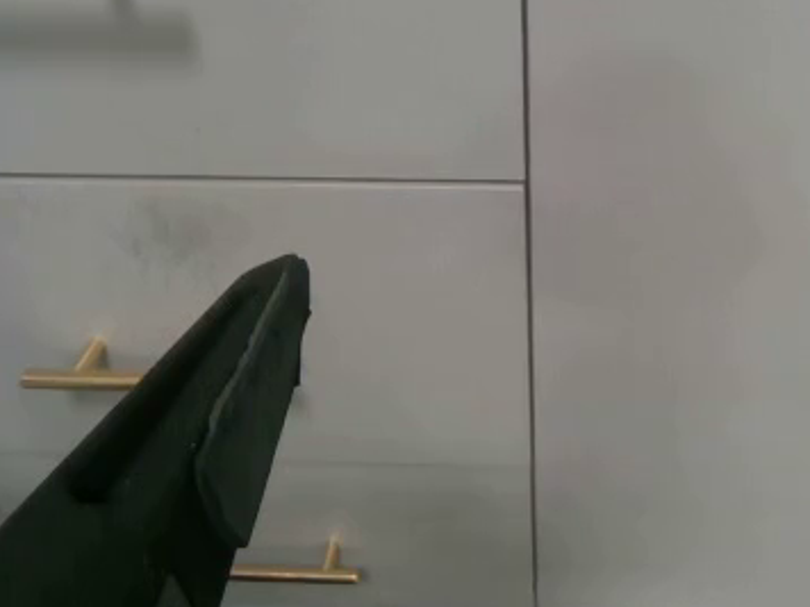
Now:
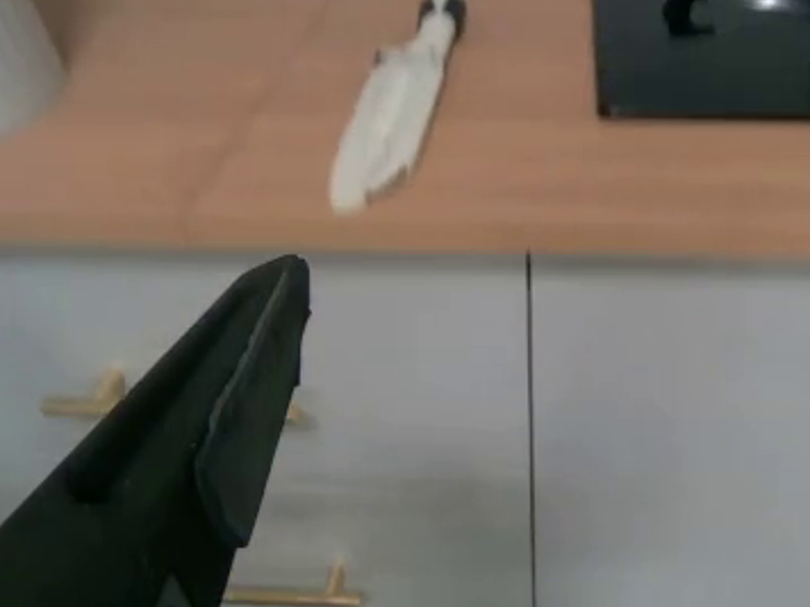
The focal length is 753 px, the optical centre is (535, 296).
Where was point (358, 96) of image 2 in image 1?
out of view
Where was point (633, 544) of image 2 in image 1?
[657, 358]
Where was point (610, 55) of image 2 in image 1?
out of view
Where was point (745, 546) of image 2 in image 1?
out of view
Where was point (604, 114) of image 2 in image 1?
out of view
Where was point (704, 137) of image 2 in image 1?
out of view
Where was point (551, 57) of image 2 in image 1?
out of view
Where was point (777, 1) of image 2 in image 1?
out of view
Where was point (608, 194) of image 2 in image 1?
out of view
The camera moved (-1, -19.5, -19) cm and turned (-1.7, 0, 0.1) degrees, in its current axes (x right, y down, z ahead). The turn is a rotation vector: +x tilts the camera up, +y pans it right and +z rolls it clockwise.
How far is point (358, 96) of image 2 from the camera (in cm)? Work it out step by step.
In image 1: out of view, so can't triangulate
Estimated depth: about 44.6 cm
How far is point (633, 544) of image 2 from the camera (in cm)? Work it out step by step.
In image 1: (657, 358)
Lens distortion: small
Without the rotation = (657, 358) rotated by (1.7, 0, -0.1) degrees = (657, 335)
Shift in y = 335 - 544 = -209 px
Pixels from centre = 335 - 296 = 39 px
Depth = (focal length * move down - pixels from centre * move ahead) / shift = (753 * (-19.5) - 39 * (-19)) / (-209) = (-14683.5 - (-741)) / (-209) = -13942.5 / (-209) = 66.7 cm
